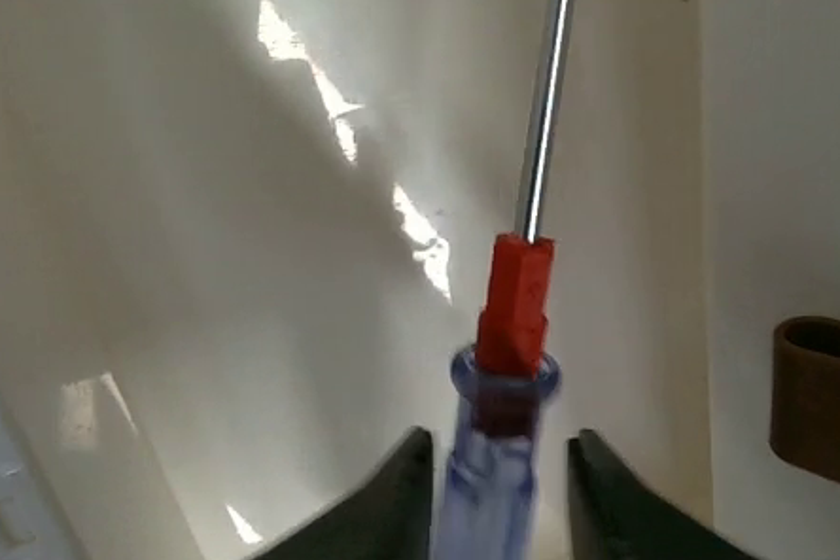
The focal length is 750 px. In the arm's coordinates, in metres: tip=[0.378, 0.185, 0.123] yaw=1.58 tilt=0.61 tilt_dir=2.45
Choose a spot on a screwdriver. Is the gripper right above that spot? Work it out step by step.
Screwdriver: at (498, 494)
Where the gripper would land: (409, 338)
Offset right in the picture: about -0.012 m, after correcting for the viewing angle (in raw pixels, the point is right of the landing spot)
Offset up in the picture: about 0.006 m, after correcting for the viewing angle (in raw pixels, the point is below the landing spot)
Picture right, in the arm's axes = (cos(yaw), sin(yaw)) = (cos(1.58), sin(1.58)) = (-0.009, 1.000)
Picture up, in the arm's axes = (-sin(yaw), cos(yaw)) = (-1.000, -0.009)
Move = offset right * picture right + offset up * picture up = -0.012 * (-0.009, 1.000) + 0.006 * (-1.000, -0.009) = (-0.006, -0.012) m
Goal = tip + move = (0.378, 0.185) + (-0.006, -0.012) = (0.372, 0.173) m
Length of the move = sqrt((-0.006)^2 + (-0.012)^2) = 0.013 m
Lined up (within 0.02 m)? 0.013 < 0.02, so yes
